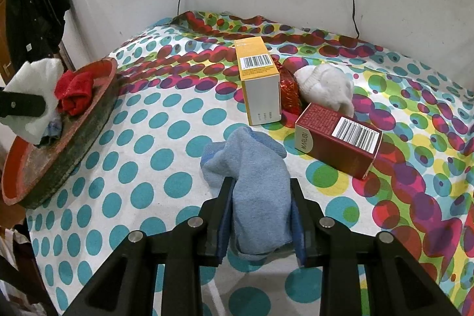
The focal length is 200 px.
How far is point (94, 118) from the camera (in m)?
0.179
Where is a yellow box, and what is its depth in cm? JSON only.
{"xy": [258, 81], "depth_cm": 14.9}
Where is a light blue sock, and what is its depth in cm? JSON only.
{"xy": [255, 179], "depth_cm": 10.1}
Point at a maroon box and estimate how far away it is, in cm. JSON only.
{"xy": [340, 140], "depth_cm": 12.8}
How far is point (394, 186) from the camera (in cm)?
12.9
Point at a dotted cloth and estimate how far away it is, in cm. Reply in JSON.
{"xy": [157, 153], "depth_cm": 16.9}
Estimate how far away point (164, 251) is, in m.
0.063
